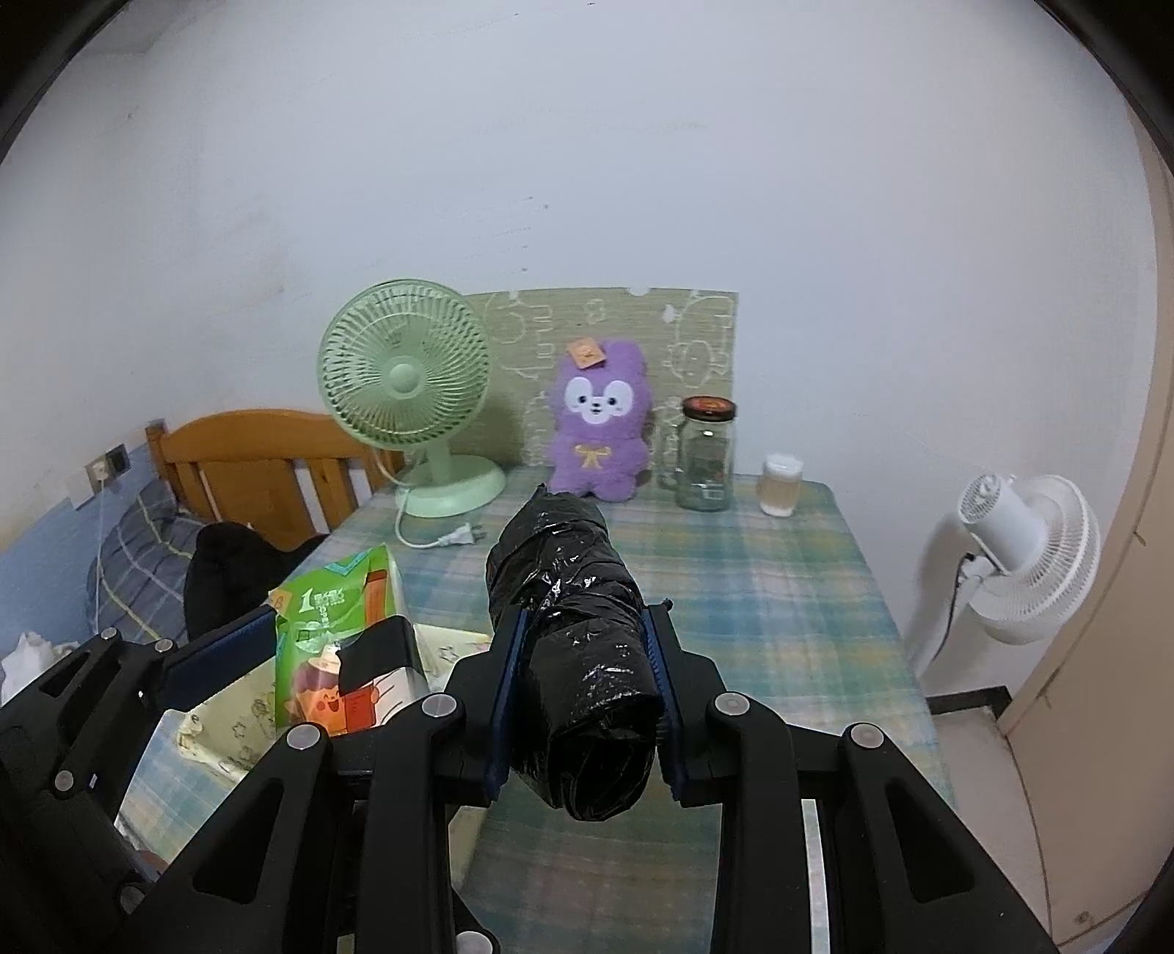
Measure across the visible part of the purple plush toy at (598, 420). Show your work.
Actual size ~ 12.2 cm
Endpoints: (555, 420), (645, 420)
Size in pixels = 645 - 555 = 90 px
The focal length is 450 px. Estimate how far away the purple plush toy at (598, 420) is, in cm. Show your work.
Distance from the camera = focal length * actual size / size in pixels = 450 * 12.2 / 90 = 61.0 cm
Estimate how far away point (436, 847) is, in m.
0.048
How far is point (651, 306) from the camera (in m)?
0.592
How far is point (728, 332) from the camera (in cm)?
58.9
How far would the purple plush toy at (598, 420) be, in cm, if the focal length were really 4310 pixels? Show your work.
Distance from the camera = focal length * actual size / size in pixels = 4310 * 12.2 / 90 = 584.2 cm
